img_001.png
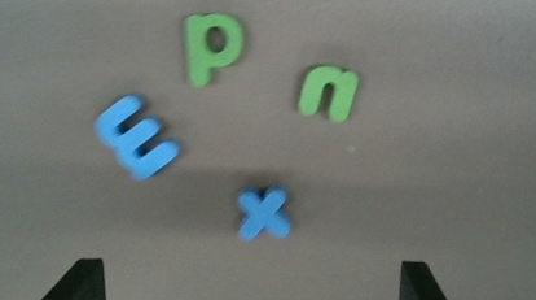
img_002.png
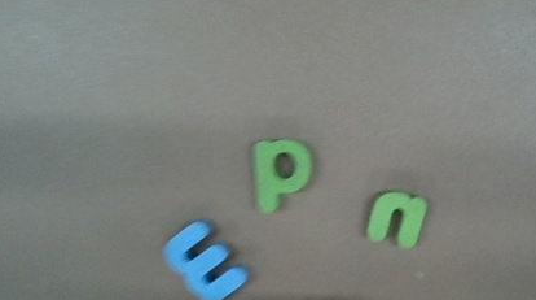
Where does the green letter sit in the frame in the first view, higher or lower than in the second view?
higher
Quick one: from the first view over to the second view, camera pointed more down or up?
up
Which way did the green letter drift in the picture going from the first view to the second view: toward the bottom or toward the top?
toward the bottom
